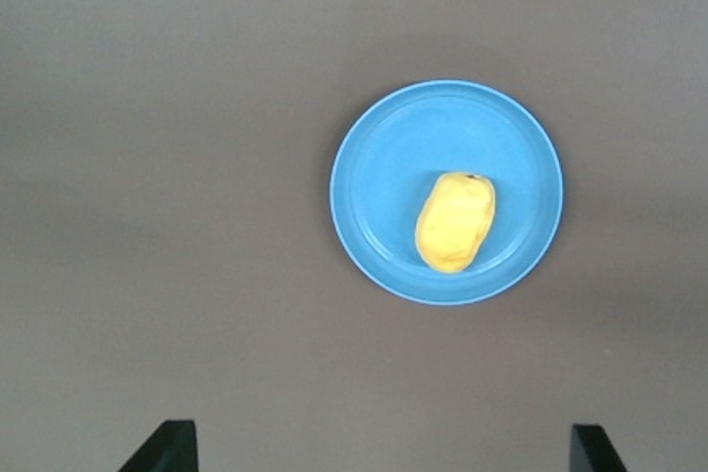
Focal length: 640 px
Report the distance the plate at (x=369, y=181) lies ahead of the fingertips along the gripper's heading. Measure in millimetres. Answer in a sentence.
The forward offset of the plate from the gripper's fingertips along the gripper's pointing direction is 397 mm.
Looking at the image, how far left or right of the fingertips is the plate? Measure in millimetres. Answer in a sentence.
The side offset from the fingertips to the plate works out to 40 mm to the left.
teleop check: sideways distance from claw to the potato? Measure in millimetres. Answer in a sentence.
In the left-right direction, the potato is displaced from the claw by 34 mm to the right.
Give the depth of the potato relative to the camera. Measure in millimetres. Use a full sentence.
The distance between the camera and the potato comes out to 518 mm.
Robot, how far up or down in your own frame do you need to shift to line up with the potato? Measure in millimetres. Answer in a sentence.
The tool-frame vertical offset from the gripper line to the potato comes out to 7 mm up.
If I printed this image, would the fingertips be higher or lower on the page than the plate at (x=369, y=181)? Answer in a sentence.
In the image, the fingertips appear lower than the plate at (x=369, y=181).
